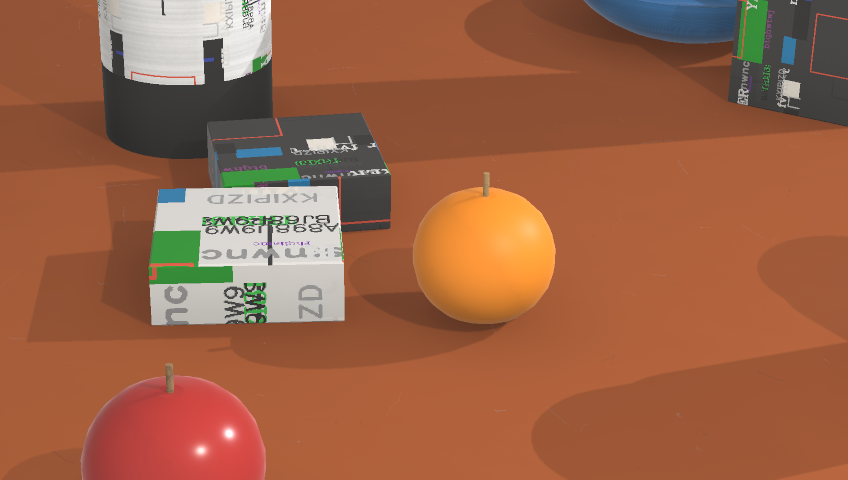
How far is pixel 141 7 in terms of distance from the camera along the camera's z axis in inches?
35.38

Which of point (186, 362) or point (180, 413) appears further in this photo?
point (186, 362)

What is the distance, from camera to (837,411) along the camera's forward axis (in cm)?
71.6

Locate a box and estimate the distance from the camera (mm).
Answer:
[247, 256], 766 mm

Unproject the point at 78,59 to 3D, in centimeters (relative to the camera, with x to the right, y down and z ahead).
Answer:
(-20.0, -10.4, 106.0)

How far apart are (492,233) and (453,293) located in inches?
1.17

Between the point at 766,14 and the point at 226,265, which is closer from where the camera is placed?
the point at 226,265

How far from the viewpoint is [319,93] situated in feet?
3.336

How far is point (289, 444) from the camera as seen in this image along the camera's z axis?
68.7 cm

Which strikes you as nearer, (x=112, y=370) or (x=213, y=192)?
(x=112, y=370)

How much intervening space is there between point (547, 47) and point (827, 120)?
184 millimetres

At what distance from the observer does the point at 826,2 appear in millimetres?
964

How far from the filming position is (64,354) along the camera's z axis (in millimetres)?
747

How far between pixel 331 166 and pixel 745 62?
27.1 centimetres

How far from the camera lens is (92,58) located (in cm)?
106.1

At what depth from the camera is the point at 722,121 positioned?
3.244 ft

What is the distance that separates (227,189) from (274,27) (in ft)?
1.008

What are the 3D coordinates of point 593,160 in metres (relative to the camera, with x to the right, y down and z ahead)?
(0.087, -0.041, 0.937)
